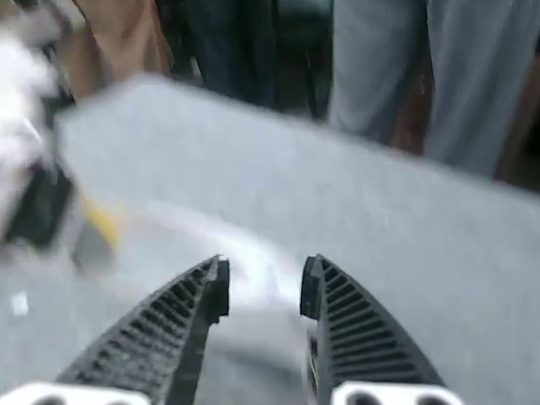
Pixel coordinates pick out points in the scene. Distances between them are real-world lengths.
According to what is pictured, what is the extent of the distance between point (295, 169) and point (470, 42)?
30.8 cm

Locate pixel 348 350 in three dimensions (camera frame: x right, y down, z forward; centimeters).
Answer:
(1.6, 3.0, 8.9)

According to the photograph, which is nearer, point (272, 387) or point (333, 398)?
point (333, 398)

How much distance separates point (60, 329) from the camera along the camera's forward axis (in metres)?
0.382

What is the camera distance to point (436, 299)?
380 mm

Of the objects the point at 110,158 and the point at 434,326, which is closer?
the point at 434,326

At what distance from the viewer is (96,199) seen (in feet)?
1.647

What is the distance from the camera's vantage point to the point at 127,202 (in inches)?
19.35

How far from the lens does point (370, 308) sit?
0.102 m

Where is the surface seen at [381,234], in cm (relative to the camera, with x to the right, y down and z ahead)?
(11.3, 3.3, 43.5)

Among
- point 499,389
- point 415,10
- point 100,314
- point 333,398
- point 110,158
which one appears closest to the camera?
point 333,398

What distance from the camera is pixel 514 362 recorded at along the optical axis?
33.8cm

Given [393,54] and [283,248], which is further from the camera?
[393,54]

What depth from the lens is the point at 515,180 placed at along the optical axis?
141.5 cm

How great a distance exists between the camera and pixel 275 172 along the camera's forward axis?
1.680 feet

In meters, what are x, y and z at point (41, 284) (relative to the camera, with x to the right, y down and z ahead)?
(-0.225, 0.081, 0.419)

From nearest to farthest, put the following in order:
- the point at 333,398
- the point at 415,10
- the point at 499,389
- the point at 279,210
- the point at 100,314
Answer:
the point at 333,398
the point at 499,389
the point at 100,314
the point at 279,210
the point at 415,10

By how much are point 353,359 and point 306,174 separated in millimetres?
425

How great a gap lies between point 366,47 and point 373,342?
69.4cm

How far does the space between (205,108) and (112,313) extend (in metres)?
0.339

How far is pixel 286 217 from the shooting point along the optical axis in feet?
1.508

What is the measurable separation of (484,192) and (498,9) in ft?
0.824

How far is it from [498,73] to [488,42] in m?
0.050
